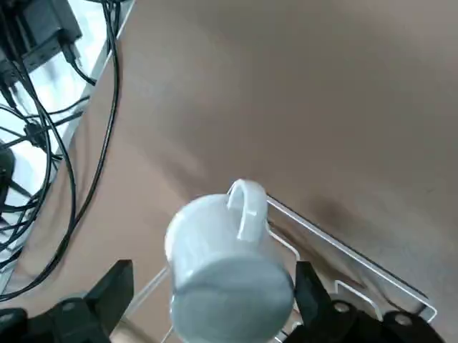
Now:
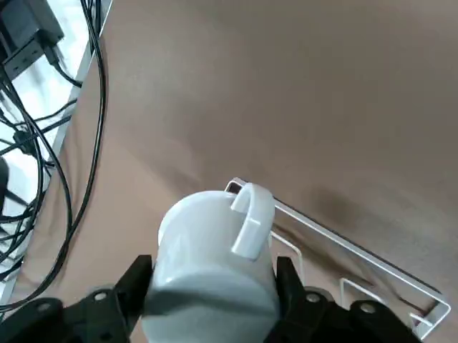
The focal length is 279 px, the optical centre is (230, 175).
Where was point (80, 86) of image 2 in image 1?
[94, 84]
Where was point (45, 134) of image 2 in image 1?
[57, 127]
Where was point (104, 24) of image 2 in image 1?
[123, 26]
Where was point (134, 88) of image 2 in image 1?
[146, 89]
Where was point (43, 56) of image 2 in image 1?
[60, 53]
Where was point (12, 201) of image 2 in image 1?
[16, 192]
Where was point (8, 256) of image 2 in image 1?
[7, 247]
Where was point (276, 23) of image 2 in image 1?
[285, 37]
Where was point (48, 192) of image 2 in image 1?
[53, 184]
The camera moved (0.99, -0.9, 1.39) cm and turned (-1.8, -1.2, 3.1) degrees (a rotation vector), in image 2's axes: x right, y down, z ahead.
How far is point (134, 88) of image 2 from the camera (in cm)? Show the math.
Same point in image 1: (146, 89)
Lens distortion: small
Without the rotation = (146, 89) rotated by (1.8, 1.2, -3.1) degrees = (147, 84)
Shift in x = 147 - 134 = 13 px
Pixels from centre = 147 - 230 = -83 px
Depth = (focal length × move right - pixels from centre × move ahead) / shift = (279 × 0.99 - (-83) × 1.39) / 13 = (276.21 - (-115.37)) / 13 = 391.58 / 13 = 30.1 cm
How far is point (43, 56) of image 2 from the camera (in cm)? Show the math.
Same point in image 1: (60, 53)
Lens distortion: small
Without the rotation = (60, 53) rotated by (1.8, 1.2, -3.1) degrees = (59, 53)
Shift in x = 59 - 43 = 16 px
Pixels from centre = 59 - 230 = -171 px
Depth = (focal length × move right - pixels from centre × move ahead) / shift = (279 × 0.99 - (-171) × 1.39) / 16 = (276.21 - (-237.69)) / 16 = 513.9 / 16 = 32.1 cm
